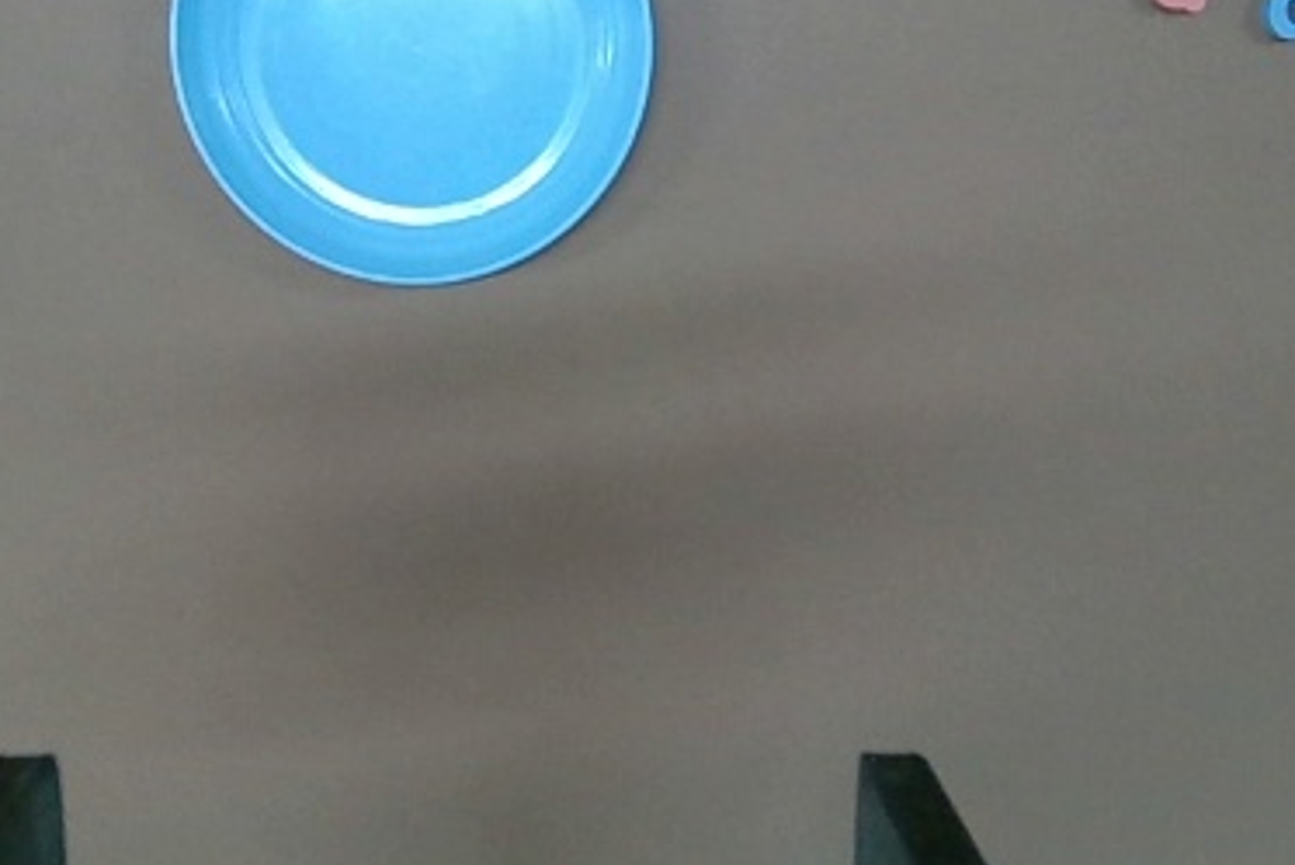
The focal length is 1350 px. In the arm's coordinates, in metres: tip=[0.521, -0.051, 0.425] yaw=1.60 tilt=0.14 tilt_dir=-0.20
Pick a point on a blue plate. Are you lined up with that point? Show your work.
Blue plate: pixel (418, 36)
Where the gripper would land: (554, 205)
Offset right in the image ~ -0.056 m
Offset up in the image ~ 0.071 m
Image right, in the arm's axes = (cos(yaw), sin(yaw)) = (cos(1.60), sin(1.60)) = (-0.029, 1.000)
Image up, in the arm's axes = (-sin(yaw), cos(yaw)) = (-1.000, -0.029)
Move = offset right * image right + offset up * image up = -0.056 * (-0.029, 1.000) + 0.071 * (-1.000, -0.029) = (-0.069, -0.058) m
Target = tip + move = (0.521, -0.051) + (-0.069, -0.058) = (0.452, -0.109) m
Distance to move = sqrt((-0.069)**2 + (-0.058)**2) = 0.090 m
Lined up (within 0.02 m)? 0.090 >= 0.02, so no
